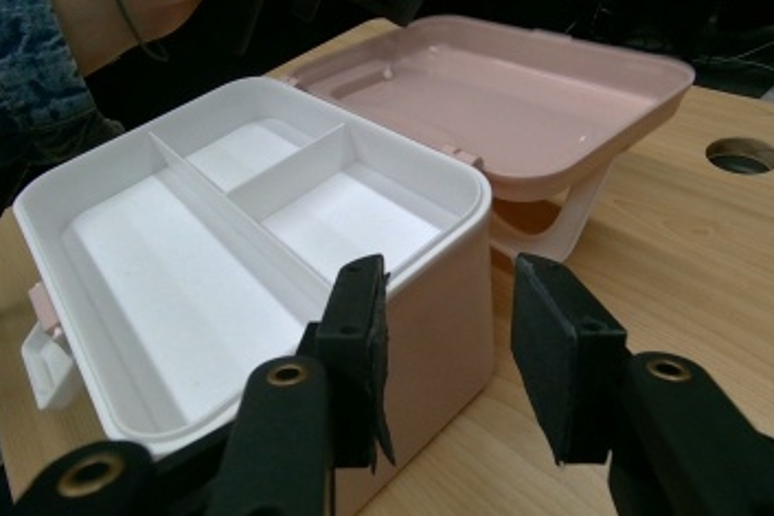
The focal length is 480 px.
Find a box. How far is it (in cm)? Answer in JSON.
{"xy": [198, 227], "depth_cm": 24.8}
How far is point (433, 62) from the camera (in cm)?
37.8
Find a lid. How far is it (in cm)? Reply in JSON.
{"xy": [533, 102], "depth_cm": 31.1}
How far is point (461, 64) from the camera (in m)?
0.368
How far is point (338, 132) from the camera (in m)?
0.250
